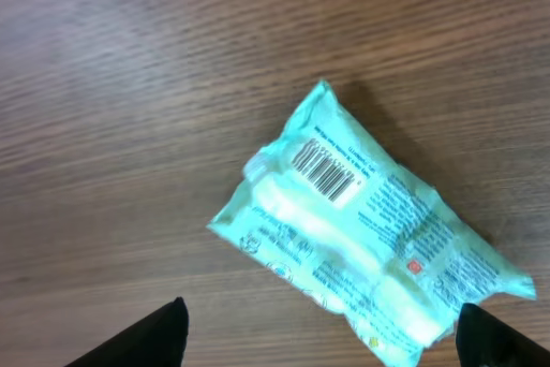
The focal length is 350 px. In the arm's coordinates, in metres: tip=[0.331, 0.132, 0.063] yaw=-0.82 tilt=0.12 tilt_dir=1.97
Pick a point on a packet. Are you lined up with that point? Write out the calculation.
Packet: pixel (332, 215)
Going straight down, the gripper lands at: (335, 231)
Offset right in the picture ≈ -0.002 m
Offset up in the picture ≈ 0.007 m
Picture right, in the arm's axes = (cos(yaw), sin(yaw)) = (cos(-0.82), sin(-0.82)) = (0.682, -0.731)
Picture up, in the arm's axes = (-sin(yaw), cos(yaw)) = (0.731, 0.682)
Move = offset right × picture right + offset up × picture up = -0.002 × (0.682, -0.731) + 0.007 × (0.731, 0.682) = (0.004, 0.006) m
Goal = tip + move = (0.331, 0.132) + (0.004, 0.006) = (0.335, 0.138) m
Distance to move = √(0.004² + 0.006²) = 0.007 m
Lined up (within 0.02 m)? 0.007 < 0.02, so yes
